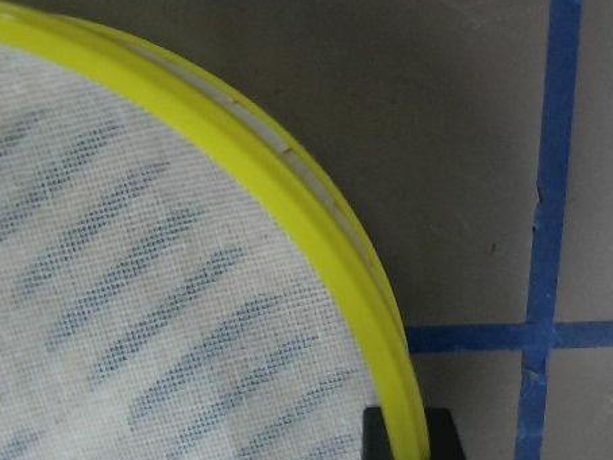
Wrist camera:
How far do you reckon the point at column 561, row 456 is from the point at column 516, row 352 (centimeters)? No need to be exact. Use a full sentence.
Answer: The direct distance between the point at column 561, row 456 and the point at column 516, row 352 works out to 5 cm.
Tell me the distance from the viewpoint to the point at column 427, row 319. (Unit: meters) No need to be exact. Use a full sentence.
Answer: Looking through the camera, the point at column 427, row 319 is about 0.21 m away.
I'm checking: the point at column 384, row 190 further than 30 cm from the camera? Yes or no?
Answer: no
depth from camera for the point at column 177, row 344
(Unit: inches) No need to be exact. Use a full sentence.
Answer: The range from the camera to the point at column 177, row 344 is 7 in.
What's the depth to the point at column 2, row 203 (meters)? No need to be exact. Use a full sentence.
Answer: The z-distance from the camera to the point at column 2, row 203 is 0.18 m.
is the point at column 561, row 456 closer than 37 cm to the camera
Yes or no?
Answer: yes
